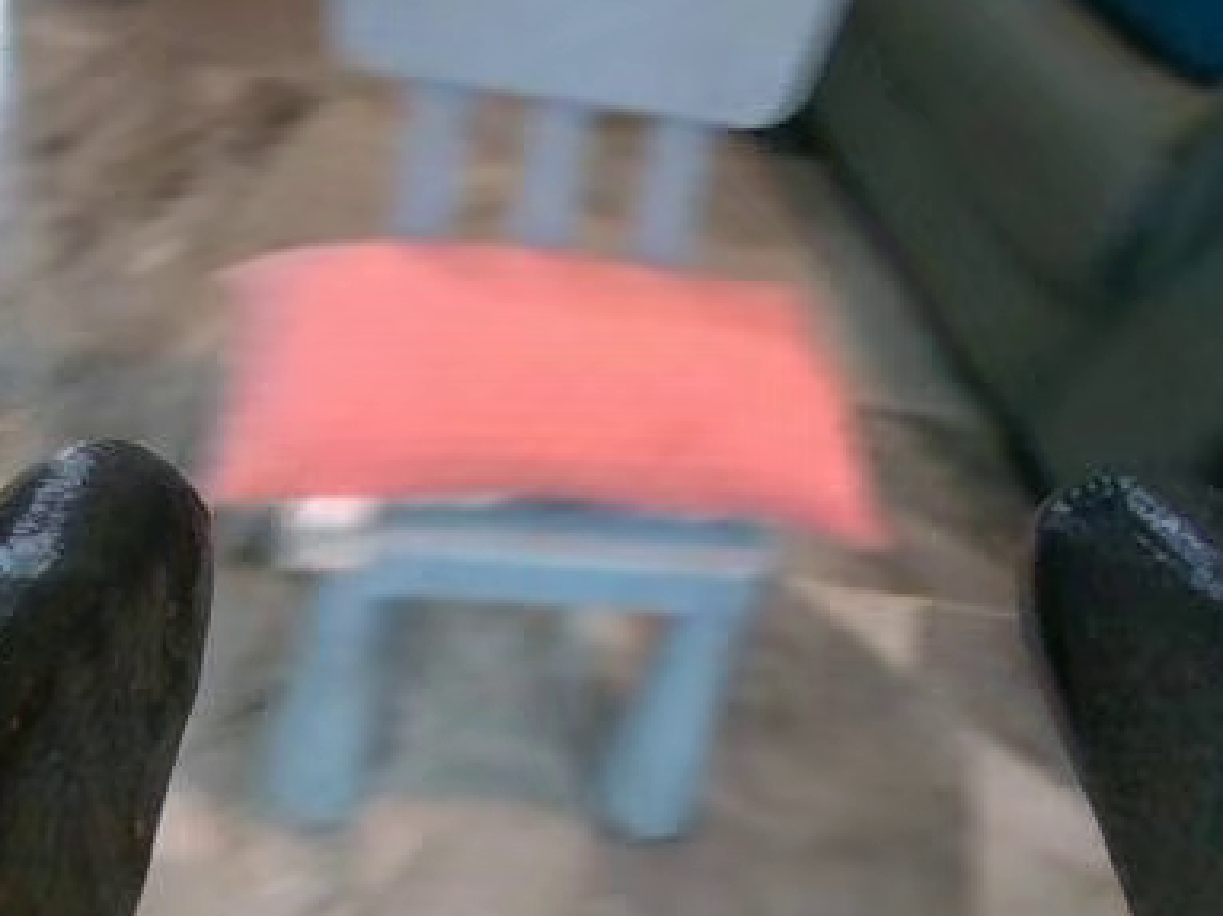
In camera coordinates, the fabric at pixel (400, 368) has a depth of 83.4cm.
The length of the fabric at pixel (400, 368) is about 41.1cm.
